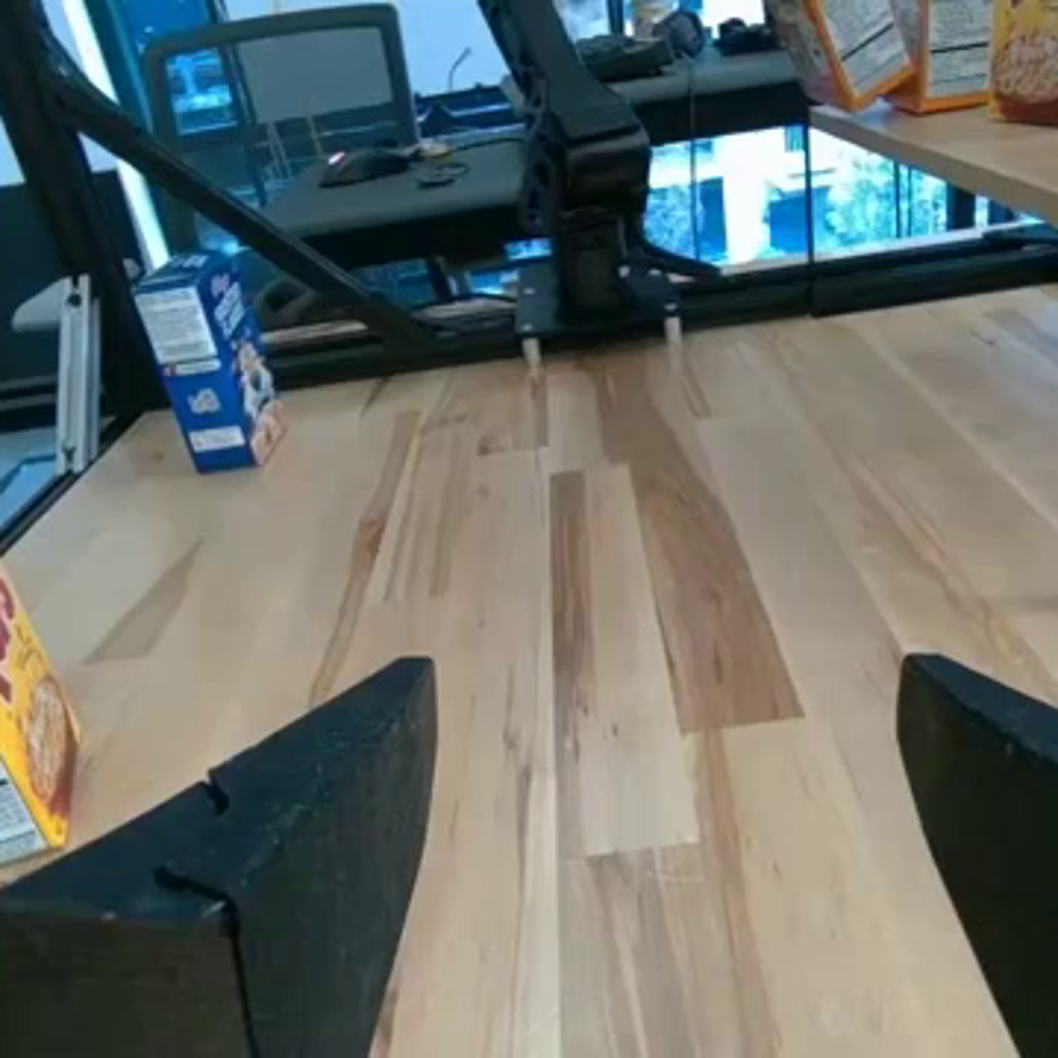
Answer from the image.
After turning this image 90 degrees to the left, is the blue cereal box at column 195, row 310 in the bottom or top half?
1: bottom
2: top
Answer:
1
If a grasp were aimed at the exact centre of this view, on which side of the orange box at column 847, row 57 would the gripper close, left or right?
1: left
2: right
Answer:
1
